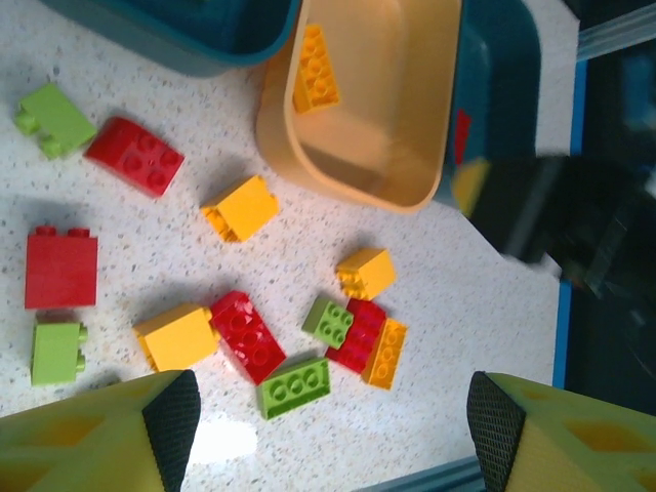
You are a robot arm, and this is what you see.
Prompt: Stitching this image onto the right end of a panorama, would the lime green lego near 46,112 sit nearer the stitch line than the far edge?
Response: yes

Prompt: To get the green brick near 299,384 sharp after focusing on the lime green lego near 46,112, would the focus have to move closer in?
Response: no

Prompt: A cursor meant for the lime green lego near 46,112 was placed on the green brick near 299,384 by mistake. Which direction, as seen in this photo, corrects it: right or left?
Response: left

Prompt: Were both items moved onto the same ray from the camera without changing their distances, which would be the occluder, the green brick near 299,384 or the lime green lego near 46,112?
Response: the lime green lego

